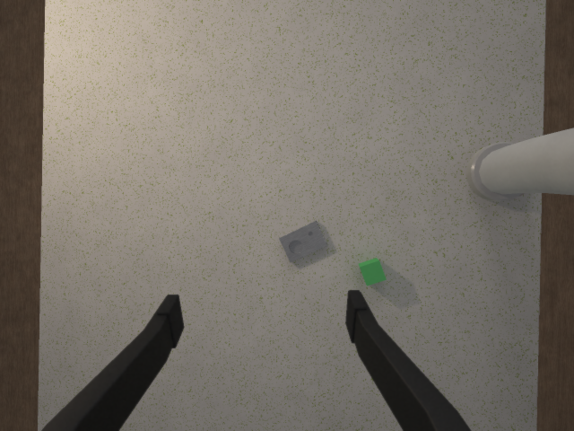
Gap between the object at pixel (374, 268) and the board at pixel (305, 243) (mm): 59 millimeters
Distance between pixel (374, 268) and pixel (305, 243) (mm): 118 millimeters
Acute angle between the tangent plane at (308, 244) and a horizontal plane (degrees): 0 degrees
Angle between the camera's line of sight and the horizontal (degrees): 81 degrees
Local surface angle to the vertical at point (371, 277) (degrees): 90 degrees
